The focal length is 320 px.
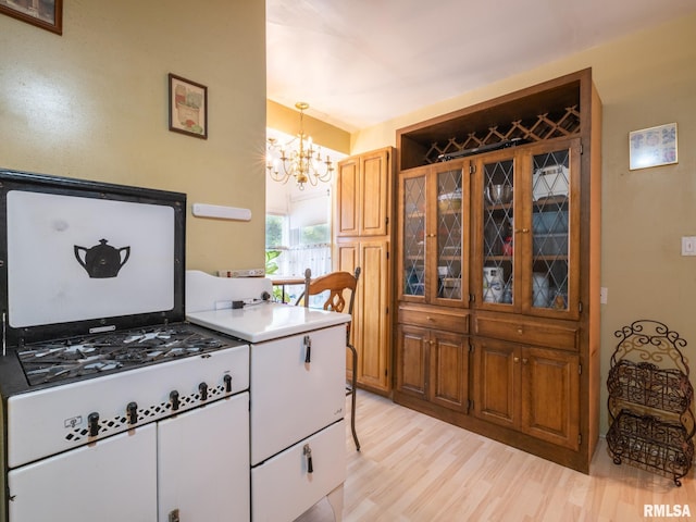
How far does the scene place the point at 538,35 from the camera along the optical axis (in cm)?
205

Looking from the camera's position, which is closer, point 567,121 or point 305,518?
point 305,518

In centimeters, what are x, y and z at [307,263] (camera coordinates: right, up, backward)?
(-58, -4, -455)

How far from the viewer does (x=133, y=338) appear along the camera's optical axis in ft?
3.87

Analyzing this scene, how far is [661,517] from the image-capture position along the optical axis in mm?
1552

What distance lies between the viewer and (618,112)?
2.14m

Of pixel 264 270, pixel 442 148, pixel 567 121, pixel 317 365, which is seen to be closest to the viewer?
pixel 317 365

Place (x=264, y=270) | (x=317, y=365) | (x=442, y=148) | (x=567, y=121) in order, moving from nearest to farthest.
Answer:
1. (x=317, y=365)
2. (x=264, y=270)
3. (x=567, y=121)
4. (x=442, y=148)

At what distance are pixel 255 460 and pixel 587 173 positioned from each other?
2247 mm

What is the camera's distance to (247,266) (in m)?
1.82

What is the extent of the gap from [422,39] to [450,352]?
85.9 inches

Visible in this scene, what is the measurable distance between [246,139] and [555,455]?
2.65 metres

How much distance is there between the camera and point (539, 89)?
2.08m

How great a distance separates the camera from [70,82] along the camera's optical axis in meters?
1.23

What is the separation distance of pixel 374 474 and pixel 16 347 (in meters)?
1.77

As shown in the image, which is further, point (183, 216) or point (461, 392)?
point (461, 392)

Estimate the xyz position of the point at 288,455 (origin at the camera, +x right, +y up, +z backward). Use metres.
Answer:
(-0.23, -0.75, -1.25)

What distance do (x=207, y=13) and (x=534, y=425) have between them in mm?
3019

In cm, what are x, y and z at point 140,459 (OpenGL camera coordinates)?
(-57, -54, -88)

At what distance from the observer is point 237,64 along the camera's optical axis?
1.75 meters

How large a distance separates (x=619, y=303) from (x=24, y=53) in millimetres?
3291

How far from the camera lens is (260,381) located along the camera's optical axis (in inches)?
45.1

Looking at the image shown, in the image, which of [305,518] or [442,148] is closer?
[305,518]
